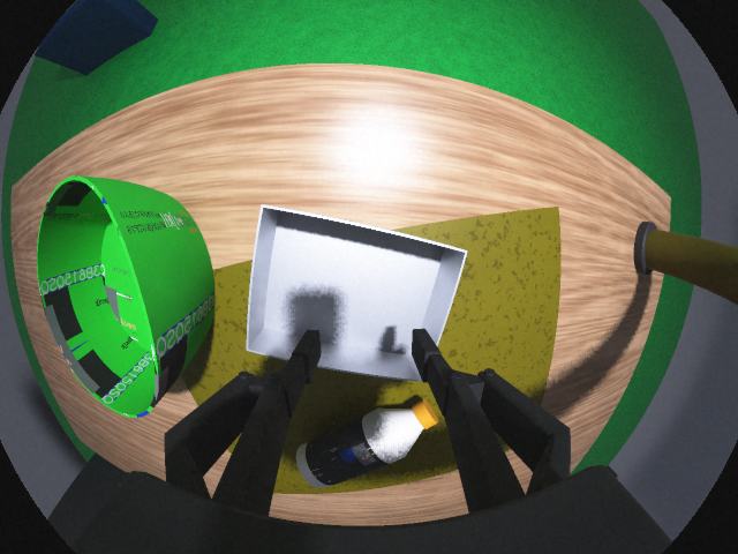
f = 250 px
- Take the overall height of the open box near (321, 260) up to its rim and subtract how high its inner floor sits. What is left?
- 4 cm
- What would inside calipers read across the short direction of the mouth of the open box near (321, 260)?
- 11 cm
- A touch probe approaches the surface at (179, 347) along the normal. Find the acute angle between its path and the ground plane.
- 2 degrees
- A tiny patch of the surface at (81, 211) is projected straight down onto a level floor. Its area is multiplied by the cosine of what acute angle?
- 86 degrees
